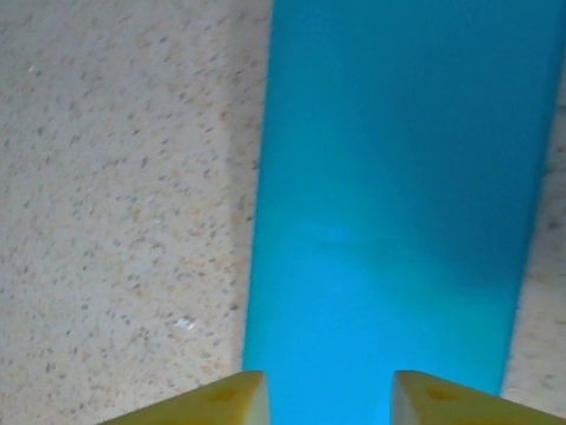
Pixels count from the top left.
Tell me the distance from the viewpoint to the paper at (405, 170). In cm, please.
15.5 cm
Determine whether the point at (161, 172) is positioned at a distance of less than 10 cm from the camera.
no
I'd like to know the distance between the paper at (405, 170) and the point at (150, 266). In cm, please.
12.4 cm
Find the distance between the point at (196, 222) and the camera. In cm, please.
20.1 cm
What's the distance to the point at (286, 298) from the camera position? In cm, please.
18.0 cm
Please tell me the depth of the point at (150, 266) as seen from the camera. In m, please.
0.215 m
